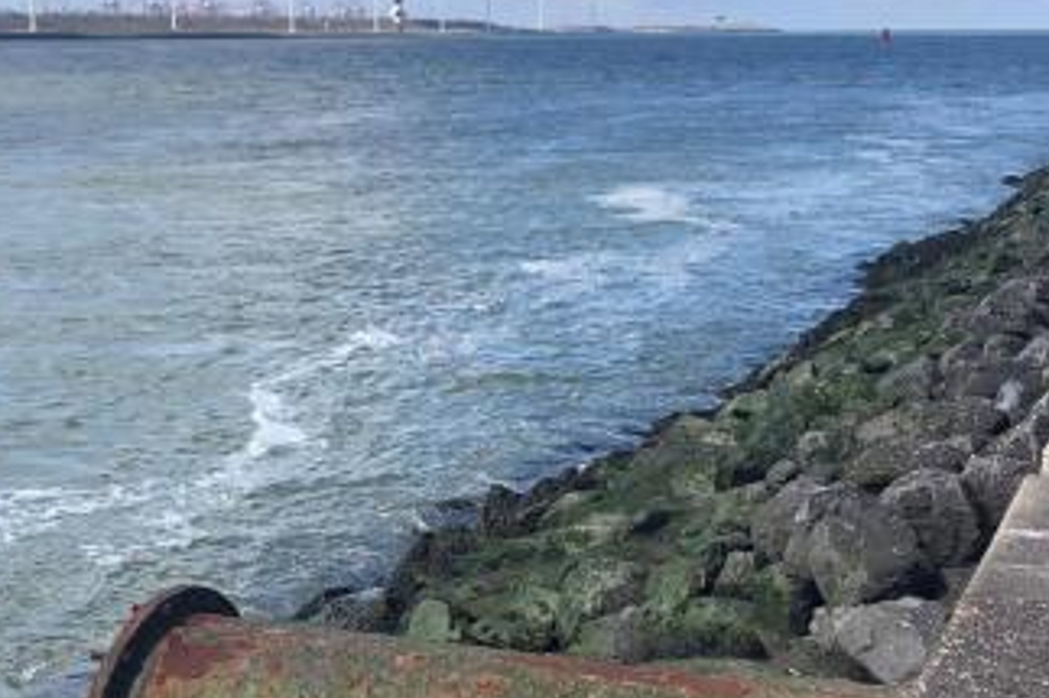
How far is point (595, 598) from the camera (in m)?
7.613
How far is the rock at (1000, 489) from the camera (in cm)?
646.9
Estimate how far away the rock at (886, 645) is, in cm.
515.2
